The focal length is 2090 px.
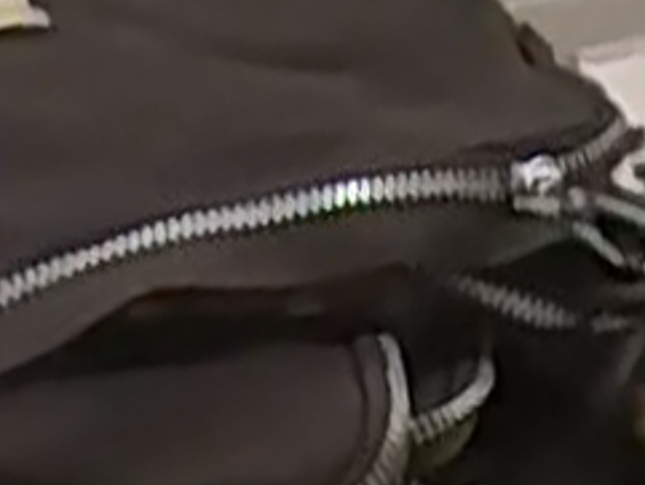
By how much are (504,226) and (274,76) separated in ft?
0.218

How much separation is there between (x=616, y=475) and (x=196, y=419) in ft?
0.418

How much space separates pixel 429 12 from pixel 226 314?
13.4 cm

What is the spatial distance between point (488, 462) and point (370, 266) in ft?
0.139

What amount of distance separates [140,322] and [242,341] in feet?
0.061

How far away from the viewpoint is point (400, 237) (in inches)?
14.92

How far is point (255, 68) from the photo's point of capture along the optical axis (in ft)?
1.422

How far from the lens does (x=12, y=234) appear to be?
14.32 inches

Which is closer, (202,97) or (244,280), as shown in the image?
(244,280)

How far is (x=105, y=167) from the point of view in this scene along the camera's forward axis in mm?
379

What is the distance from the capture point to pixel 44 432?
1.117 ft

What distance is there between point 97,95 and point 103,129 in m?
0.021

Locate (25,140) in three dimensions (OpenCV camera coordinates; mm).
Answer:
(-56, -19, 396)

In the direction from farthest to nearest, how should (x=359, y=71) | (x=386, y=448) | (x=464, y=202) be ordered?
(x=359, y=71), (x=464, y=202), (x=386, y=448)

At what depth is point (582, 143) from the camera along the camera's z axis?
40.4 centimetres

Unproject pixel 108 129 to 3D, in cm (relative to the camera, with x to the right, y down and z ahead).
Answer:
(-4.0, -2.1, 39.2)

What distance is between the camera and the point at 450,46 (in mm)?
462

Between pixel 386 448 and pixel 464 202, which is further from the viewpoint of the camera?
pixel 464 202

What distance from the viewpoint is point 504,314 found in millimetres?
386

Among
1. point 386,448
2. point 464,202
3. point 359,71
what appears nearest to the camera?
point 386,448

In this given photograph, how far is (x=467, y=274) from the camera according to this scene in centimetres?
38.4

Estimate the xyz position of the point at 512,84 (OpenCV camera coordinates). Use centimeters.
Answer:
(4.0, -3.3, 44.6)
